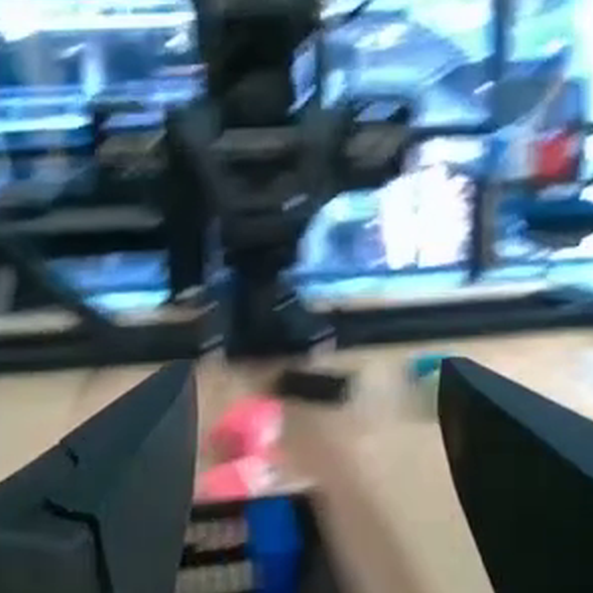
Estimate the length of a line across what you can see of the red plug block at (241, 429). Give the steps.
Physical size: about 4.9 cm
Opposite edges: (212, 429), (281, 429)
Size in pixels = 281 - 212 = 69 px
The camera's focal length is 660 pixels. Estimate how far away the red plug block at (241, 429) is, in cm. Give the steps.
Distance = focal length * physical size / size in pixels = 660 * 4.9 / 69 = 46.9 cm
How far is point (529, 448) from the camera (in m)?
0.076
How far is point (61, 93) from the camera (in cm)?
321.8
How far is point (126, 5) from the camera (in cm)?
312.7
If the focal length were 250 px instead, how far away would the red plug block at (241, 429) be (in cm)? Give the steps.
Distance = focal length * physical size / size in pixels = 250 * 4.9 / 69 = 17.8 cm
